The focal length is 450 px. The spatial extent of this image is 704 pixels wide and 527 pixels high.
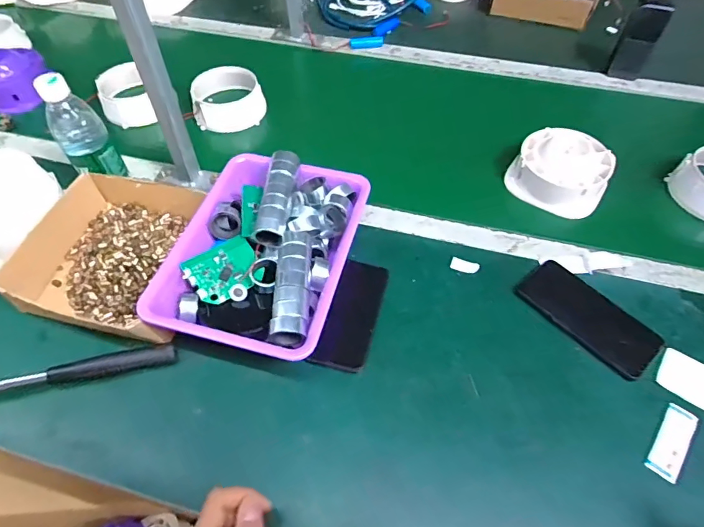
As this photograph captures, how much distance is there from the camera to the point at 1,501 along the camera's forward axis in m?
0.75

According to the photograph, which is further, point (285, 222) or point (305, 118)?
point (305, 118)

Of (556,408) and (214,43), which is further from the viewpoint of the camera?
(214,43)

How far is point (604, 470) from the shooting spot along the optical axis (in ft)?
1.44

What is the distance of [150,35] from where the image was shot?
513mm

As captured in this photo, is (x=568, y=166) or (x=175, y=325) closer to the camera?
(x=175, y=325)

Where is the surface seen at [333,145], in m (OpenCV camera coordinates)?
(-0.043, -0.276, 1.038)

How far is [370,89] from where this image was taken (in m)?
0.95

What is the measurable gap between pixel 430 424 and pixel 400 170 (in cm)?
71.6

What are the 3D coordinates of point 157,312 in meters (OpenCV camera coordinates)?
(-0.208, 0.053, 0.475)

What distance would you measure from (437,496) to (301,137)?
2.708 feet

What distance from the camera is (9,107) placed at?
0.79m

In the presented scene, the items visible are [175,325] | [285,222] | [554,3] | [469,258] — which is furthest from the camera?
[554,3]

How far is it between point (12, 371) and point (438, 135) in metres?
0.87

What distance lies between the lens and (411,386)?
500 millimetres

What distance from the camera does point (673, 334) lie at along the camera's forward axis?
509mm

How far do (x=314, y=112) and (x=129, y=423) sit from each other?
2.455ft

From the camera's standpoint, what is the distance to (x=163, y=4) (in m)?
1.03

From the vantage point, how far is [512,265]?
58.7 centimetres

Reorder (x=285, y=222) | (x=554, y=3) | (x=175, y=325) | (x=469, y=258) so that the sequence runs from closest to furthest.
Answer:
(x=175, y=325), (x=285, y=222), (x=469, y=258), (x=554, y=3)

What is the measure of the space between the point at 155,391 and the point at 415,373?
11.48 inches

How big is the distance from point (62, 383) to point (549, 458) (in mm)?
532

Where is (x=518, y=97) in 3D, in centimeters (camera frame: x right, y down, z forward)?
(32.0, -32.0, 85.7)
